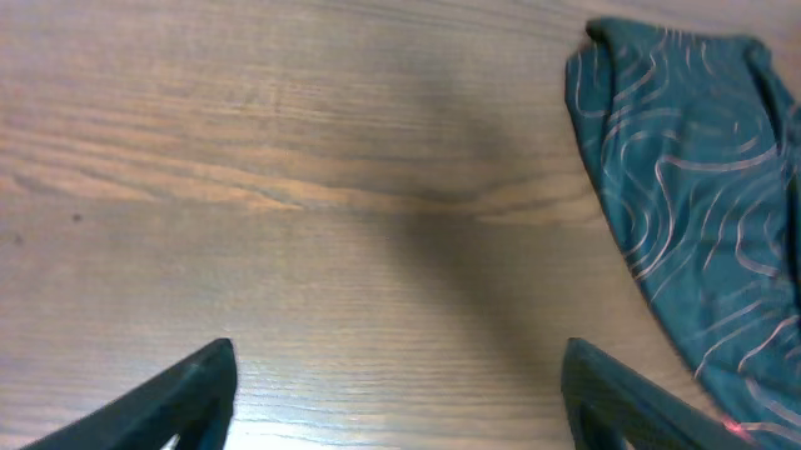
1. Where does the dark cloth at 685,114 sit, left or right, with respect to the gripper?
Right
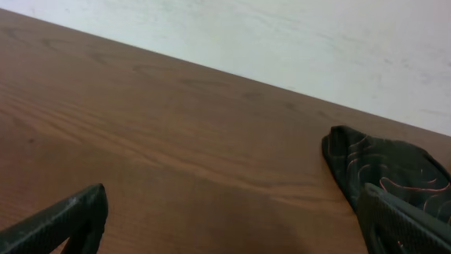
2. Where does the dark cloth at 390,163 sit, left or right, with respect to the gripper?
Right
